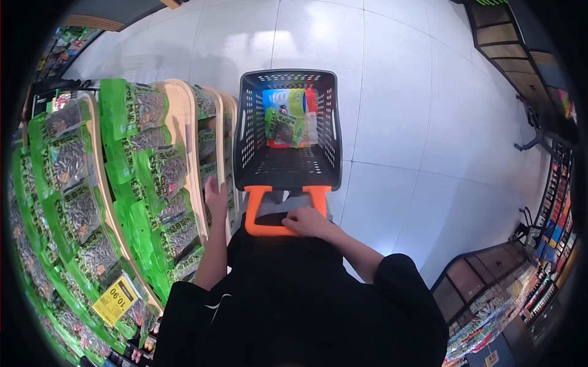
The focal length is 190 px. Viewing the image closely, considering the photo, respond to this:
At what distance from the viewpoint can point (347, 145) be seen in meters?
1.234

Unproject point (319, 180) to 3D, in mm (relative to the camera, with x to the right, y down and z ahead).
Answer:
(87, -45, 778)

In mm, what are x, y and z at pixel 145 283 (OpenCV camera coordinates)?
(-642, 388, 527)

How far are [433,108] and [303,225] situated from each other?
1.489 metres

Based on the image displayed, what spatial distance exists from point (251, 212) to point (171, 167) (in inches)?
11.51

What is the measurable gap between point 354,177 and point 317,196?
2.675 feet

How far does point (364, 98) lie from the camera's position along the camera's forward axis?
1120 mm

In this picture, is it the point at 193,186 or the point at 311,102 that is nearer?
the point at 193,186

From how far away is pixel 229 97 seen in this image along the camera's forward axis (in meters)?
0.995

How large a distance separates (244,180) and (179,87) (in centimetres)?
43.4

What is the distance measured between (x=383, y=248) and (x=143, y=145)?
6.391ft

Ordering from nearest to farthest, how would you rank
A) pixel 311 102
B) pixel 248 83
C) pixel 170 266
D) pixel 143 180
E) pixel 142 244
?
pixel 143 180, pixel 142 244, pixel 170 266, pixel 248 83, pixel 311 102

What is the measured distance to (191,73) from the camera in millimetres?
1021

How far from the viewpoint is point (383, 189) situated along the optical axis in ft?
4.598

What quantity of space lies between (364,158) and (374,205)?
42.2 cm

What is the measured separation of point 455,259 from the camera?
1934mm

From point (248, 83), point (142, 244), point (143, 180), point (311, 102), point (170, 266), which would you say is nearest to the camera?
point (143, 180)

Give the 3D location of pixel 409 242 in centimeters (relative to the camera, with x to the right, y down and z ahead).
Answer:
(114.3, 53.6, 165.8)

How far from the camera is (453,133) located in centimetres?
123.4

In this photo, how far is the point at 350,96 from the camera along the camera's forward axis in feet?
3.606

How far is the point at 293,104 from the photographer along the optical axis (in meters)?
0.915

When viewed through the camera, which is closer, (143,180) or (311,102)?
(143,180)
